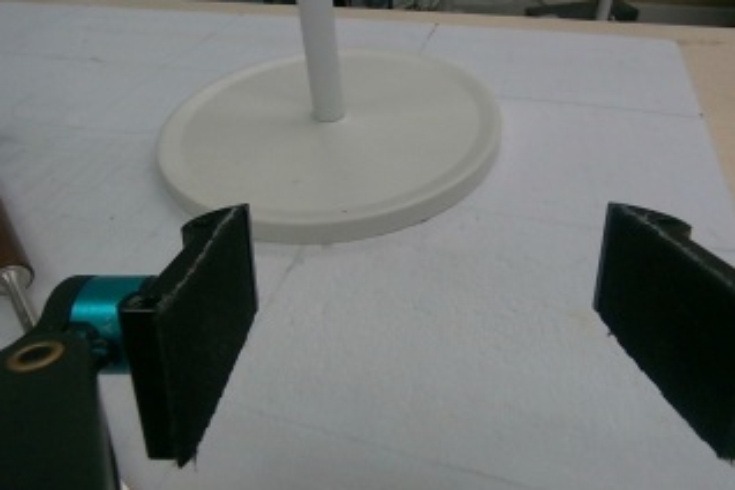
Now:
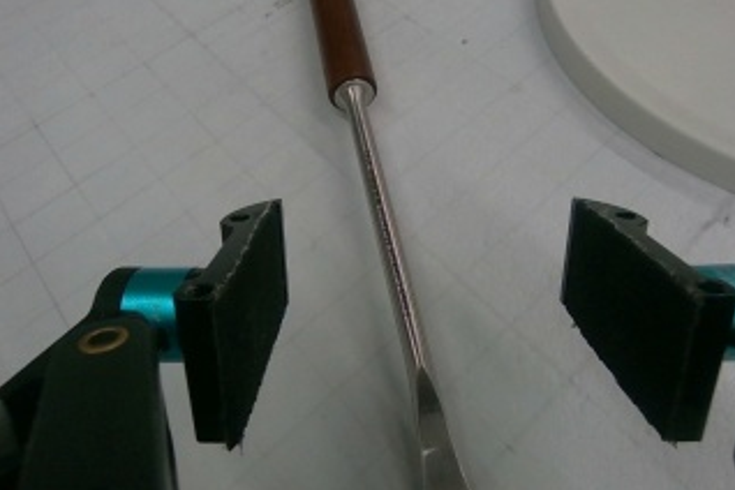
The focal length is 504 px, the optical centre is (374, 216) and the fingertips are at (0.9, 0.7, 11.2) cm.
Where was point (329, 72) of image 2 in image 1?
out of view
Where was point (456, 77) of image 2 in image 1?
[107, 242]
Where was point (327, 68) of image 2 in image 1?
out of view
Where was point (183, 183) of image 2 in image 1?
out of view
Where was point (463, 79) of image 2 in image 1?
[113, 242]
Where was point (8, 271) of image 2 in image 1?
out of view
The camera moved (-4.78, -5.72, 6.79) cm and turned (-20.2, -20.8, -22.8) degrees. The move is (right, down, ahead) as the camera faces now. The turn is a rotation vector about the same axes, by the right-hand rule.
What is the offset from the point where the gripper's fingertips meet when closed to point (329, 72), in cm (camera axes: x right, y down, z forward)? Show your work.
Same point in image 1: out of view, so can't triangulate
Estimated depth ≈ 17.5 cm
Right of the camera = (x - centre x) × depth / focal length = (329 - 374) × 17.5 / 504 = -1.6 cm
Down from the camera = (y - centre y) × depth / focal length = (72 - 216) × 17.5 / 504 = -5.0 cm
From the fingertips = (right, down, depth) - fingertips = (-1.6, -5.0, 17.5) - (0.9, 0.7, 11.2) = (-2.5, -5.7, 6.3) cm
Is that point where the fingertips would close? no
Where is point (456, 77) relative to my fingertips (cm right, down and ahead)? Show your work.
Same point in image 1: (107, 242)
Lens distortion: small
Without the rotation = (107, 242) rotated by (20.2, 20.8, 22.8) degrees = (342, 1)
Disparity in x = 342 - 456 = -114 px
Pixels from centre = 342 - 374 = -32 px
Depth = (focal length × move right - pixels from centre × move ahead) / disparity = (504 × (-4.78) - (-32) × 6.79) / (-114) = (-2409.12 - (-217.28)) / (-114) = -2191.84 / (-114) = 19.2 cm
Right of the camera = (x - centre x) × depth / focal length = (456 - 374) × 19.2 / 504 = 3.1 cm
Down from the camera = (y - centre y) × depth / focal length = (77 - 216) × 19.2 / 504 = -5.3 cm
From the fingertips = (right, down, depth) - fingertips = (3.1, -5.3, 19.2) - (0.9, 0.7, 11.2) = (2.2, -6.0, 8.0) cm
Is that point where the fingertips would close? no
